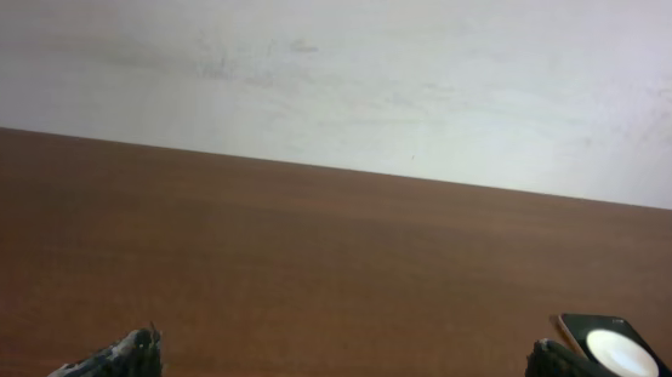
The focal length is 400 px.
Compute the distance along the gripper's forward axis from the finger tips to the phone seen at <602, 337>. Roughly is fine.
~0.20 meters
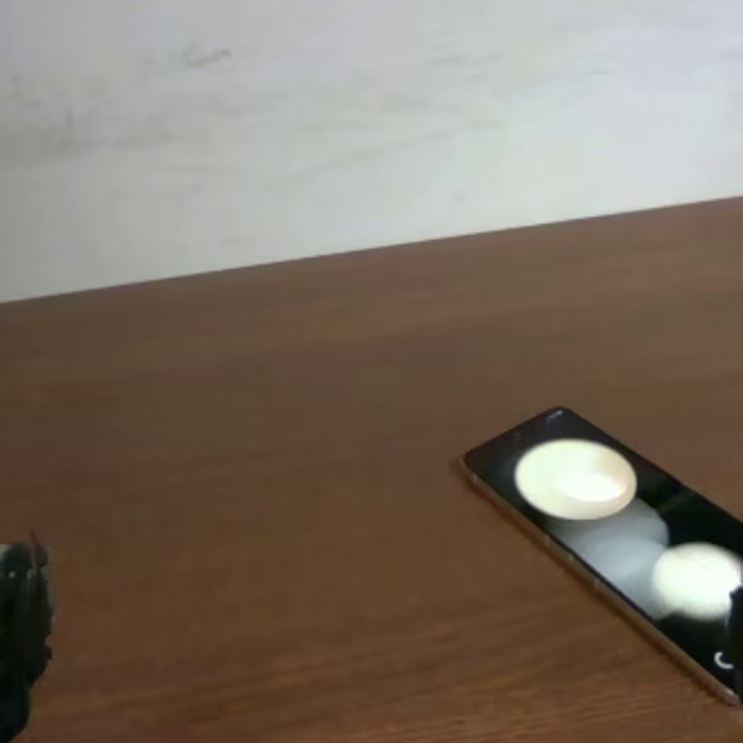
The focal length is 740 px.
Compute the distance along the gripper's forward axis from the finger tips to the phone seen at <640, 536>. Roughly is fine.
~0.18 meters
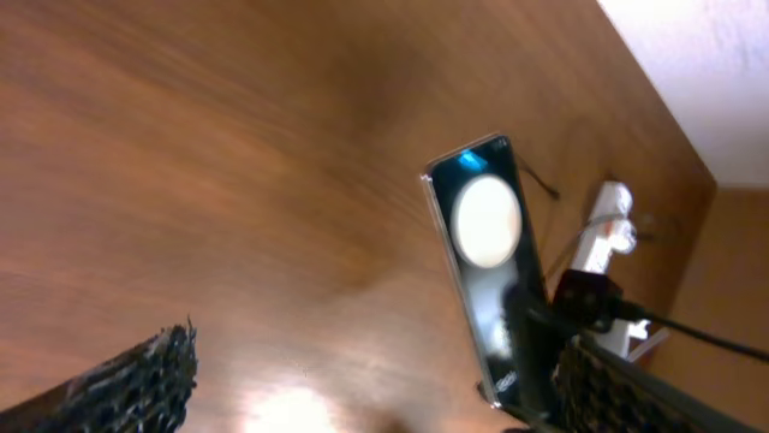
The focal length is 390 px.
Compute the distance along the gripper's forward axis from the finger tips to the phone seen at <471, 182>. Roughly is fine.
~0.14 meters
